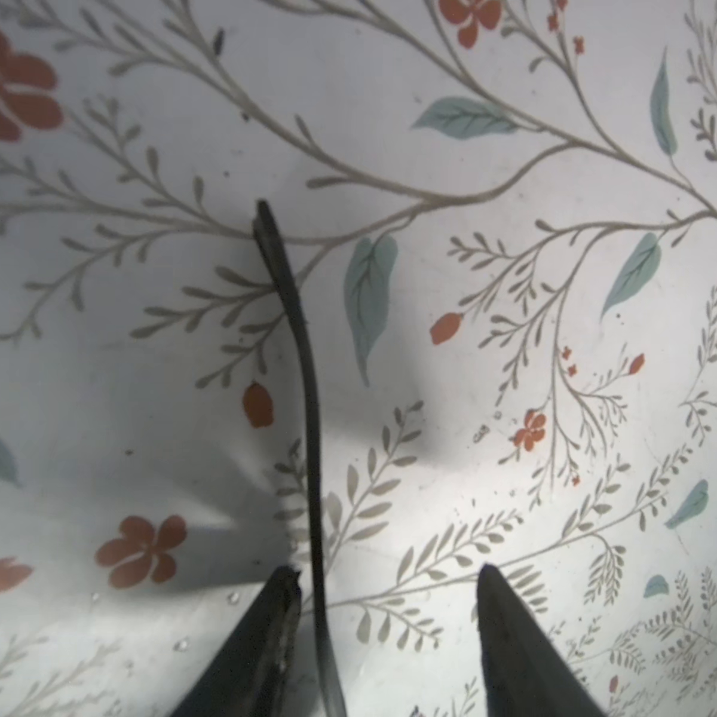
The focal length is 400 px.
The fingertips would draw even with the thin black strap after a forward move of 0.9 inches.
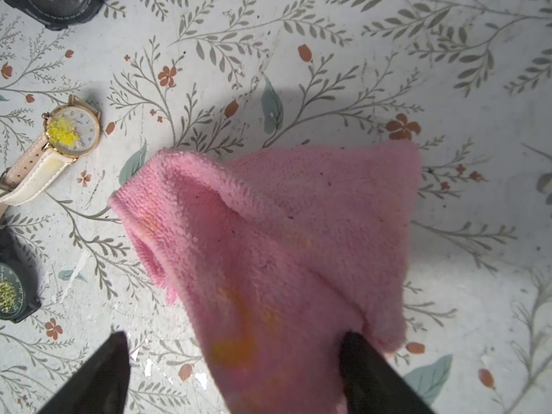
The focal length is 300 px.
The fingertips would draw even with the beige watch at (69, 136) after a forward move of 4.5 inches.
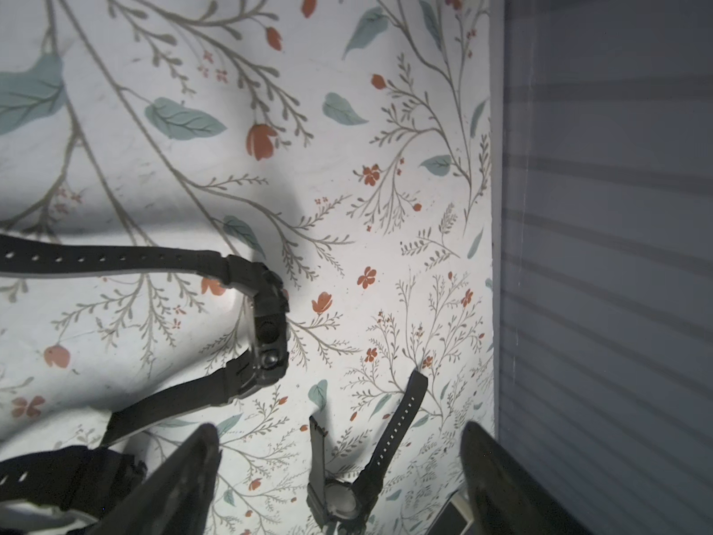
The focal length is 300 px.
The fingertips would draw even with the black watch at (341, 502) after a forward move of 3.5 inches.
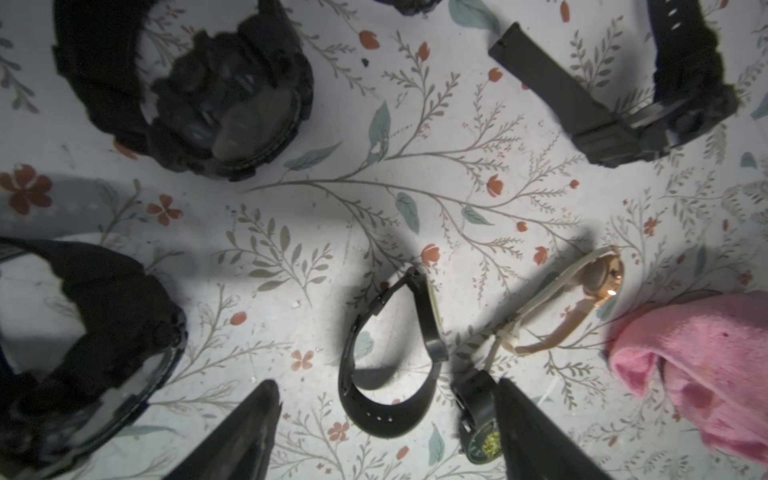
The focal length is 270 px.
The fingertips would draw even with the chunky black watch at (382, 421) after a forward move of 0.9 inches.
